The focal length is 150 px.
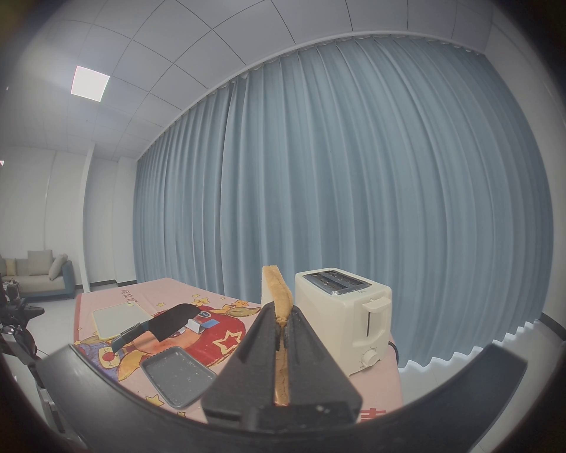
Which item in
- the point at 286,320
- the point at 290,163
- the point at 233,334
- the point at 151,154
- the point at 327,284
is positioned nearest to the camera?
the point at 286,320

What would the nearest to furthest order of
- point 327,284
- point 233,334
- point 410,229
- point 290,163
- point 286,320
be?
1. point 286,320
2. point 327,284
3. point 233,334
4. point 410,229
5. point 290,163

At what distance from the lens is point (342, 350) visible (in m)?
0.194

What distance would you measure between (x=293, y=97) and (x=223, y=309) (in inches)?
60.07

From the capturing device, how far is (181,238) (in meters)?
1.580

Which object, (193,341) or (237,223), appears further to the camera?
(237,223)

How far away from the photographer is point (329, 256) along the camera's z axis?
91.7 cm

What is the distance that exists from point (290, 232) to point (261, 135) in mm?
807

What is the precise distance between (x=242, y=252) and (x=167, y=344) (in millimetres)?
912

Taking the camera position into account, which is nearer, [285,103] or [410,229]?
[410,229]

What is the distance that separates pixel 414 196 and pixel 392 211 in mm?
162

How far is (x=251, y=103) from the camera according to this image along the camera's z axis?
1218mm

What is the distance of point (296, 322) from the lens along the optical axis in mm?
72

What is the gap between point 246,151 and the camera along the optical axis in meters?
1.192

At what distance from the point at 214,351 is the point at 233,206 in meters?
1.101

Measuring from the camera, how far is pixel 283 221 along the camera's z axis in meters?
1.045

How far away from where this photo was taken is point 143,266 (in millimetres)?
2249

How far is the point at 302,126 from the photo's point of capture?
102.2 cm

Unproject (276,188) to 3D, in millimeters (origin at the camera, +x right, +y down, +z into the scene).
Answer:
(-36, -271, 1083)

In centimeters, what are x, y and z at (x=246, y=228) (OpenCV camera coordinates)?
(-27.3, 1.6, 117.9)

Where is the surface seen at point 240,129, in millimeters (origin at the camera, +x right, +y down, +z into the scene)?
(-387, -914, 1279)

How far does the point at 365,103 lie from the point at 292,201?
88.3 centimetres
